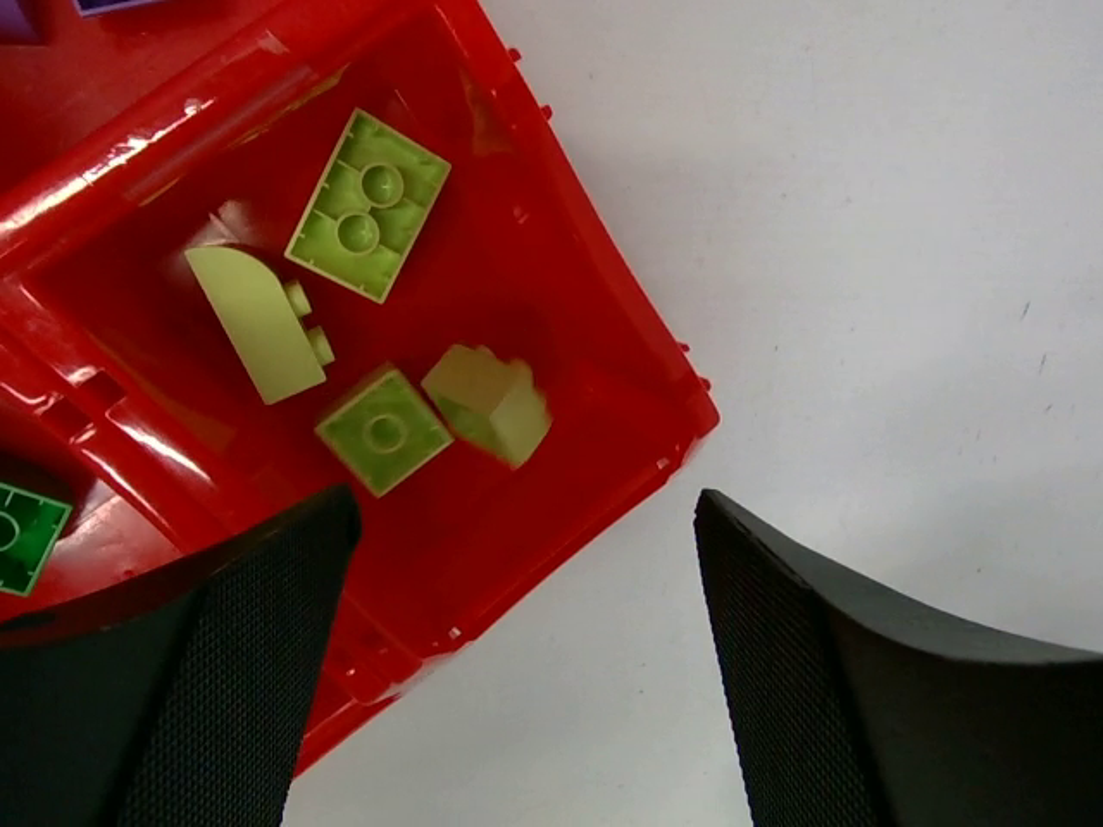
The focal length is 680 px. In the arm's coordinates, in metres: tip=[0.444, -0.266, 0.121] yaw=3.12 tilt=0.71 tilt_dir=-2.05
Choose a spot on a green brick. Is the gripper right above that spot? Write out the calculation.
Green brick: pixel (376, 190)
Spot straight below the gripper: (446, 412)
Offset right in the picture ≈ -0.019 m
Offset up in the picture ≈ 0.070 m
Picture right, in the arm's axes = (cos(yaw), sin(yaw)) = (cos(3.12), sin(3.12)) = (-1.000, 0.022)
Picture up, in the arm's axes = (-sin(yaw), cos(yaw)) = (-0.022, -1.000)
Move = offset right × picture right + offset up × picture up = -0.019 × (-1.000, 0.022) + 0.070 × (-0.022, -1.000) = (0.017, -0.070) m
New position = tip + move = (0.444, -0.266) + (0.017, -0.070) = (0.461, -0.336) m
Distance to move = √(0.017² + (-0.070)²) = 0.072 m
Lined up (within 0.02 m)? 0.072 ≥ 0.02, so no
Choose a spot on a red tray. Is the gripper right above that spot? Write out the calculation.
Red tray: pixel (128, 391)
Spot straight below the gripper: (446, 412)
Offset right in the picture ≈ -0.079 m
Offset up in the picture ≈ 0.023 m
Picture right, in the arm's axes = (cos(yaw), sin(yaw)) = (cos(3.12), sin(3.12)) = (-1.000, 0.022)
Picture up, in the arm's axes = (-sin(yaw), cos(yaw)) = (-0.022, -1.000)
Move = offset right × picture right + offset up × picture up = -0.079 × (-1.000, 0.022) + 0.023 × (-0.022, -1.000) = (0.078, -0.025) m
New position = tip + move = (0.444, -0.266) + (0.078, -0.025) = (0.522, -0.291) m
Distance to move = √(0.078² + (-0.025)²) = 0.082 m
Lined up (within 0.02 m)? 0.082 ≥ 0.02, so no
